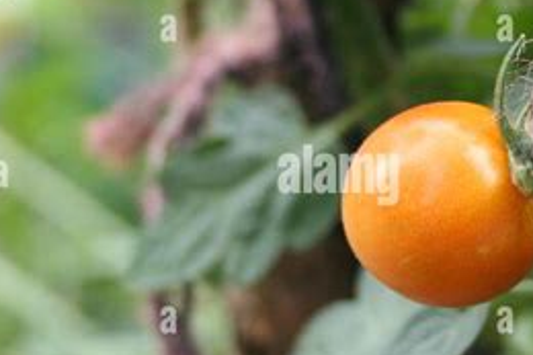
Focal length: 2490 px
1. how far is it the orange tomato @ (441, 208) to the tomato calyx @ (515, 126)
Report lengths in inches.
around 0.7 inches
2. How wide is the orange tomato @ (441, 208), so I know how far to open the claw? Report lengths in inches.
around 1.2 inches
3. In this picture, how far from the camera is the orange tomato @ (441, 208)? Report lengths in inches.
around 14.8 inches
